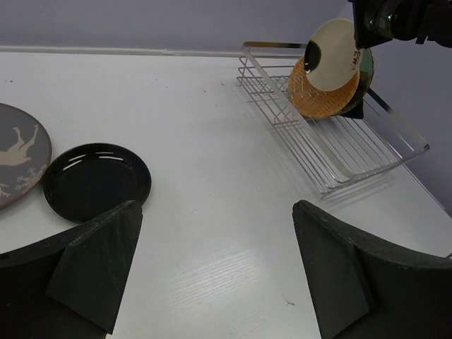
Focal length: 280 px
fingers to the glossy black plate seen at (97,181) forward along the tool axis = 17.9 cm
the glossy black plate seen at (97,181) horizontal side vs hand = left
